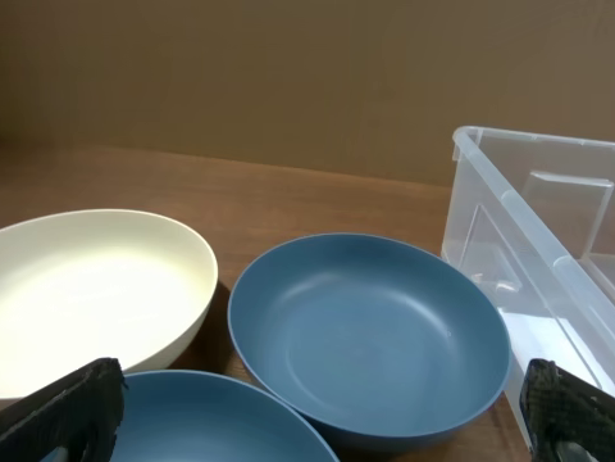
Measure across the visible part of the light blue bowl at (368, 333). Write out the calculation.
True size ≈ 19.0 cm
Opposite edges: (268, 252), (471, 419)
Size in the image = √((471 - 268)² + (419 - 252)²) = 263 px
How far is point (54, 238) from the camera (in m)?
0.362
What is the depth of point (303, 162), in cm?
61.8
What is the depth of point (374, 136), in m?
0.590
